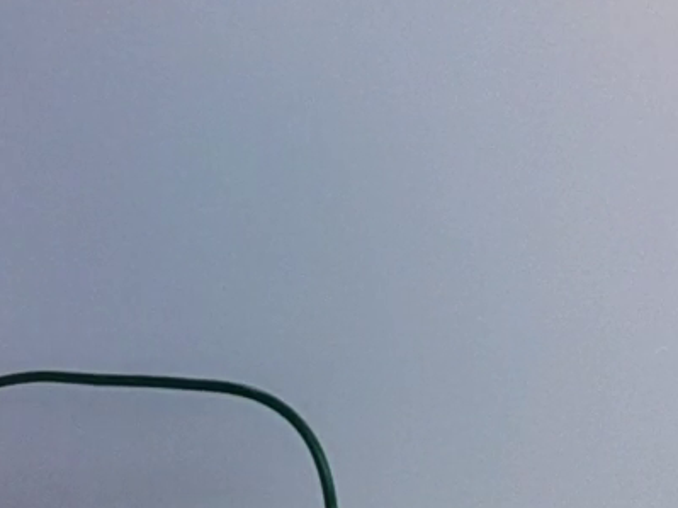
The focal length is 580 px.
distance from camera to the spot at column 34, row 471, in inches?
11.3
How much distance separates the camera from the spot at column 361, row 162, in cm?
34.7
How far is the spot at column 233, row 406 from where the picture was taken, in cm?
32.2
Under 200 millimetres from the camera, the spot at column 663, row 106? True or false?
false
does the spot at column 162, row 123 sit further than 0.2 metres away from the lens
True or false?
true
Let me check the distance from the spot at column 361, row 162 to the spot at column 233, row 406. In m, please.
0.163
